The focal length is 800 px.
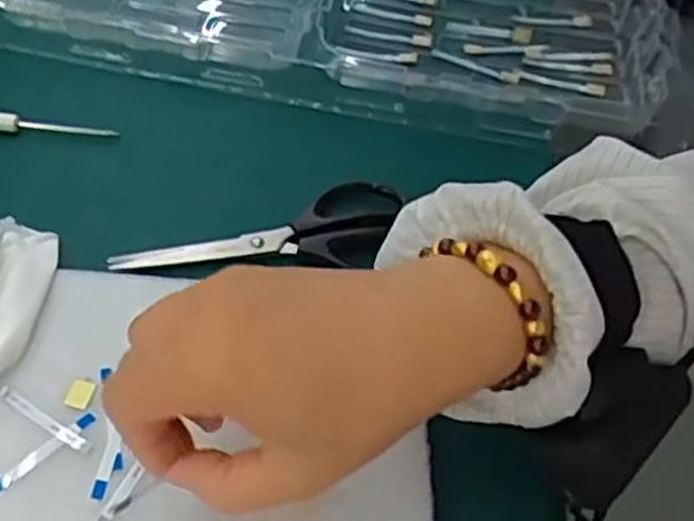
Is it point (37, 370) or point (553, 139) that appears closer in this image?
point (37, 370)

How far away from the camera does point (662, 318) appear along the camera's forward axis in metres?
0.338

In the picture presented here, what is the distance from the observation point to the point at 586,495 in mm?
327

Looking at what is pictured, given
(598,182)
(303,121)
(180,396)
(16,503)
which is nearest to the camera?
(180,396)

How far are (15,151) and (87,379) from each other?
181 mm

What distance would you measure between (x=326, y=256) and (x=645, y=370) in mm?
158

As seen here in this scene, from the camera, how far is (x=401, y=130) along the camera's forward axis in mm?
505

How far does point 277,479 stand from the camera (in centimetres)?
28.3

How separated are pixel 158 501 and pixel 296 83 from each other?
0.914 feet

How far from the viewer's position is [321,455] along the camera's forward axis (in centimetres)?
28.3

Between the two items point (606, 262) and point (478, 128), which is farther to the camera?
point (478, 128)

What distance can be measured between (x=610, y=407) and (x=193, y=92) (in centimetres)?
31.7

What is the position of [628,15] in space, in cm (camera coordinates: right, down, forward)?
(19.7, -17.5, 59.1)

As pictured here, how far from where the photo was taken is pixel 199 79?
509mm

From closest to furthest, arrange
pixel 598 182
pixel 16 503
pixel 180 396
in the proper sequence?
pixel 180 396
pixel 16 503
pixel 598 182

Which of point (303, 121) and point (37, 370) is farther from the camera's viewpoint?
point (303, 121)

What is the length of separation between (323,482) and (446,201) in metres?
0.123

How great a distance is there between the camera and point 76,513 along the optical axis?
315 millimetres

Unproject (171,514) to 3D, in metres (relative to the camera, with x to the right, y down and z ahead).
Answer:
(-0.071, 0.102, 0.318)

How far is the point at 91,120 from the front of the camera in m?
0.470

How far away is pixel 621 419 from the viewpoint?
1.053 ft

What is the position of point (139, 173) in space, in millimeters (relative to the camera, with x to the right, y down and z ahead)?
(-123, -51, 458)

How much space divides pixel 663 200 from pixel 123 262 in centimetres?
25.4
